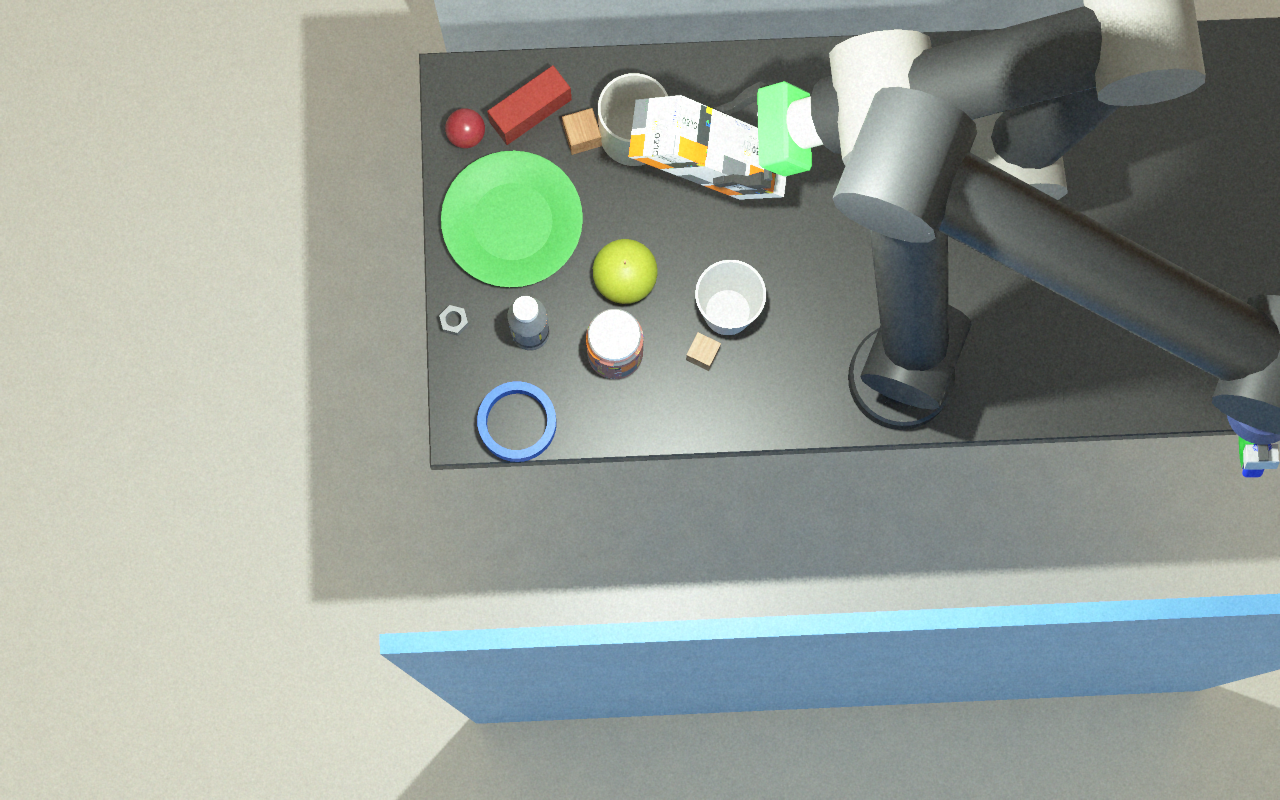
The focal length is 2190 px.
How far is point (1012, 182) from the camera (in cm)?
199.7
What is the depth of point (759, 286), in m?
2.68
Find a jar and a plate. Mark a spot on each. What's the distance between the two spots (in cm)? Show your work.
Jar: at (614, 344), depth ≈ 264.4 cm
Plate: at (511, 218), depth ≈ 277.7 cm
Offset across the image ≈ 21.0 cm
Depth offset = 277.7 - 264.4 = 13.3 cm
Distance = √(offset across the image² + depth offset²) = √(21.0² + 13.3²) = 24.9 cm
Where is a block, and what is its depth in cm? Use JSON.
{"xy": [582, 131], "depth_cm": 276.2}
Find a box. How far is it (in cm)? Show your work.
Position in the image: (698, 144)
Edges: (696, 182), (722, 113)
Apparent size = √((722 - 696)² + (182 - 113)²) = 74 px
Real size ≈ 8.4 cm
Depth = focal length · real size / apparent size = 2190 · 8.4 / 74 = 248.6 cm
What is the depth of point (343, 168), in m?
3.65
